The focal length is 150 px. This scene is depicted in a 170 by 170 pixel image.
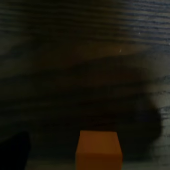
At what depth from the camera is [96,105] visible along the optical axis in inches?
4.11

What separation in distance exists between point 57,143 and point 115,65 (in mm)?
68

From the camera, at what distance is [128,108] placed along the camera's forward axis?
0.10 meters

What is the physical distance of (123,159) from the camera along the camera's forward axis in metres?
0.11

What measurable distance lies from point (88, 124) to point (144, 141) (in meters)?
0.04

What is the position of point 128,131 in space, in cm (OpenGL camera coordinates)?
(3.1, -3.3, -10.6)

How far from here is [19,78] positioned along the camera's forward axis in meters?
0.11

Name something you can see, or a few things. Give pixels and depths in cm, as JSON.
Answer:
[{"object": "orange cube", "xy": [98, 149], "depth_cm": 8.6}]

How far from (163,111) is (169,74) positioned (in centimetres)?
2.6

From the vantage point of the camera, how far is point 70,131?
0.11m

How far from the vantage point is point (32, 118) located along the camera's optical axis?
0.11 m

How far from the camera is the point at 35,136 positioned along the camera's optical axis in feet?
0.37

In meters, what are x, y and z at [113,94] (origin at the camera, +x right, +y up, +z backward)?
(0.019, -0.006, -0.102)

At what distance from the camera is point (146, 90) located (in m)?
0.10

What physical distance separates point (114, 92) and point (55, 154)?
62 mm
